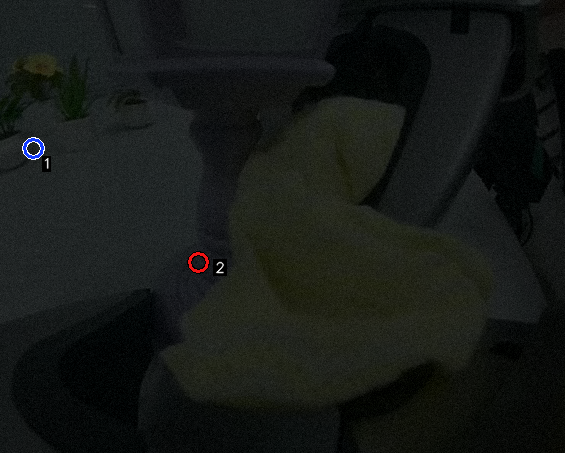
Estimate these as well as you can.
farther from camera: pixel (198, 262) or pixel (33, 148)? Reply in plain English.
Pixel (33, 148) lies farther out.
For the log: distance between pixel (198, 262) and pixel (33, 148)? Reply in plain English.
Estimated: 16.7 inches.
